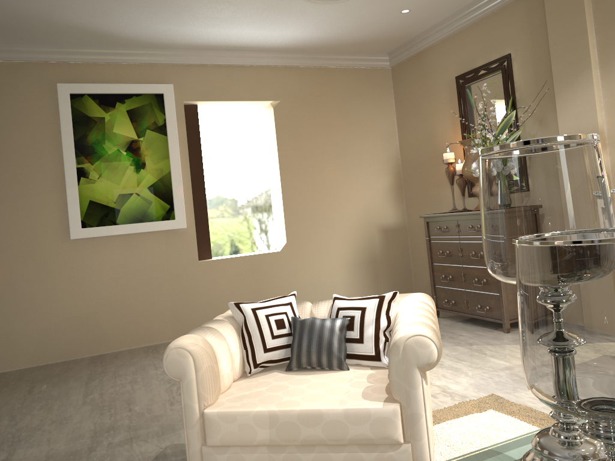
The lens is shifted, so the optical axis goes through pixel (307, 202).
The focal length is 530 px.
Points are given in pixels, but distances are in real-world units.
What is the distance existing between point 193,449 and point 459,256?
2.69m

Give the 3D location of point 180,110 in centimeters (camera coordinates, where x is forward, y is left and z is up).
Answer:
(441, 105, 76)

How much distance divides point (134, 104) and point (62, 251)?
1.25 meters

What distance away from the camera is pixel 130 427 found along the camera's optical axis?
2.46 meters

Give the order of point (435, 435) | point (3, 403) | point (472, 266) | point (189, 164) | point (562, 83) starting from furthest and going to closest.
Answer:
1. point (189, 164)
2. point (472, 266)
3. point (562, 83)
4. point (3, 403)
5. point (435, 435)

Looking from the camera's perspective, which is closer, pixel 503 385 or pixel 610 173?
pixel 503 385

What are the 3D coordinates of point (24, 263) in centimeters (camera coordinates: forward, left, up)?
(389, 207, -45)

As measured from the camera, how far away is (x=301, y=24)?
4131 millimetres

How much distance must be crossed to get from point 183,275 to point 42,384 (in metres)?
1.30

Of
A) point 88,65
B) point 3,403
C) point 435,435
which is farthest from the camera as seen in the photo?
point 88,65

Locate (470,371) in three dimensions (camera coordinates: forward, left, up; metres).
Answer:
(2.76, -0.85, -0.88)

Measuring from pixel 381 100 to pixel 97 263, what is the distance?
9.71 ft

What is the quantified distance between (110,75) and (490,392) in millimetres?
3521

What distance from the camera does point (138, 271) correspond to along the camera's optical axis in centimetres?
420

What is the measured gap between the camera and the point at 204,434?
63.1 inches

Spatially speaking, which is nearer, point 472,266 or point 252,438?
point 252,438

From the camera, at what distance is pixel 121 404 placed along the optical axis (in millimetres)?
2798

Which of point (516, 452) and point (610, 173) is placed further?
point (516, 452)

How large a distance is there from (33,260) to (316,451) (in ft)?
10.4

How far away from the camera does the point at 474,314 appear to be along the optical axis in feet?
12.3

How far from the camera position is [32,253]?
391 cm

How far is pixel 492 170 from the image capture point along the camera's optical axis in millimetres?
1086

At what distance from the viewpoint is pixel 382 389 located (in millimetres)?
1595
